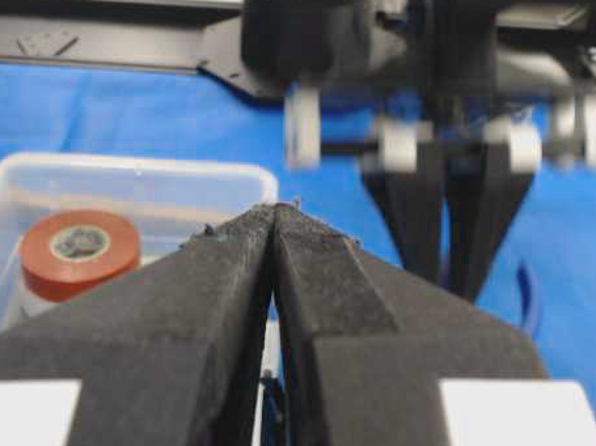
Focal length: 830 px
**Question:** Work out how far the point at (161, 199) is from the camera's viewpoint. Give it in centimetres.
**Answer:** About 49.9 cm.

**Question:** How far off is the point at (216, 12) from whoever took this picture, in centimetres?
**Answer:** About 81.2 cm.

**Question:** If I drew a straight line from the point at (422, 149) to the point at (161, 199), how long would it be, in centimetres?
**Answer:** About 19.9 cm.

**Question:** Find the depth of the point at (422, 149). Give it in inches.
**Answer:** About 13.9 in.

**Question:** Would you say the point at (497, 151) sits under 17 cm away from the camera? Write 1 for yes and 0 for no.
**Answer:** 0

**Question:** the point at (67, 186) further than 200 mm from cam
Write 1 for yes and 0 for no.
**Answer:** 1

